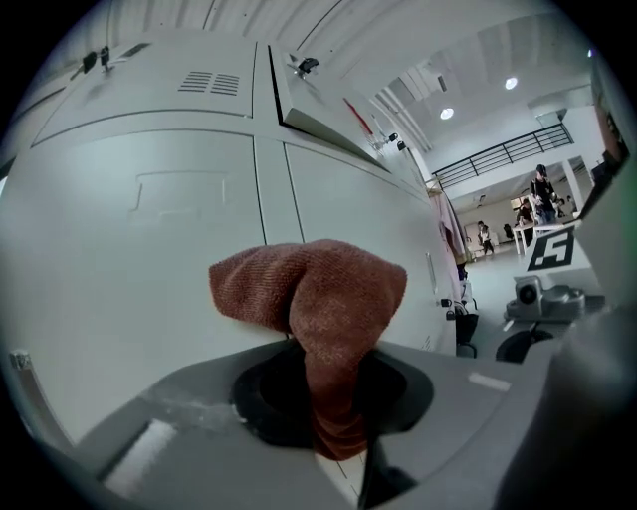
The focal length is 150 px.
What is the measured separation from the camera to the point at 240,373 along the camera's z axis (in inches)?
1.96

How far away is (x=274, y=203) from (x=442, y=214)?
128.3 centimetres

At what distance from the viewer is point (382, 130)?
0.350 m

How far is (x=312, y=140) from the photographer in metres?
0.154

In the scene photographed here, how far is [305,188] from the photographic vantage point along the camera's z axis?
130mm

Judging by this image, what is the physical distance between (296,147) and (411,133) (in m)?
5.366

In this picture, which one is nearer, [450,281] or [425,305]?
[425,305]

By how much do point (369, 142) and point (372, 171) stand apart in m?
0.079

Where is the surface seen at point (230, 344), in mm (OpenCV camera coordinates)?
(-53, 50, 73)

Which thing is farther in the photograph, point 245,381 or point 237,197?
point 237,197

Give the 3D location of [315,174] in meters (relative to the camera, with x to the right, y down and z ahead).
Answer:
(-0.007, -0.085, 0.143)

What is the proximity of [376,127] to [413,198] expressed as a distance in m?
0.227

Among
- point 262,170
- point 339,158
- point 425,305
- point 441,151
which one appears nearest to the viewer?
point 262,170

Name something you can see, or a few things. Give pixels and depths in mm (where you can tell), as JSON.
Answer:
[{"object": "cloth", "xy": [321, 292], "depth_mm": 67}, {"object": "door", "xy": [138, 249]}]

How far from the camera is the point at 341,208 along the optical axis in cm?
15.5

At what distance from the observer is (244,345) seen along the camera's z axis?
0.252 feet

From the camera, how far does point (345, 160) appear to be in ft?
0.606

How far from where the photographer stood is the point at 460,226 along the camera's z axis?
846 mm
